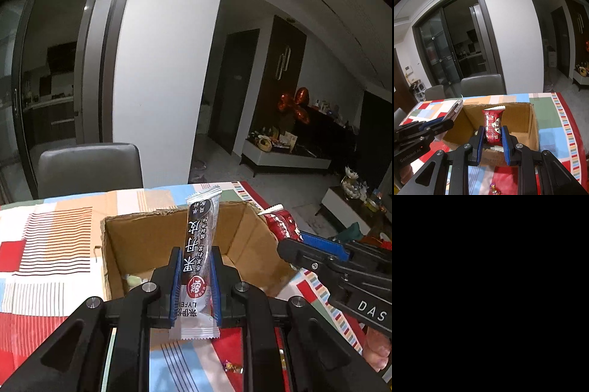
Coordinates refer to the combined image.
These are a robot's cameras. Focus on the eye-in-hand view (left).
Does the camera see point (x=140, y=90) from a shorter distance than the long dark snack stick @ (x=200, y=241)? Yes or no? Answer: No.
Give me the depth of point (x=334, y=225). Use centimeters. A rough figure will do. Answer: 176
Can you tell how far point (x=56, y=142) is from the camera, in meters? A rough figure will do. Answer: 2.41
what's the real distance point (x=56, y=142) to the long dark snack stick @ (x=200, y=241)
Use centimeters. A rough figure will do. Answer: 344
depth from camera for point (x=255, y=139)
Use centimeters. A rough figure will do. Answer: 224
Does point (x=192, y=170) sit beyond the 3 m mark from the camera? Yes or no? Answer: No.
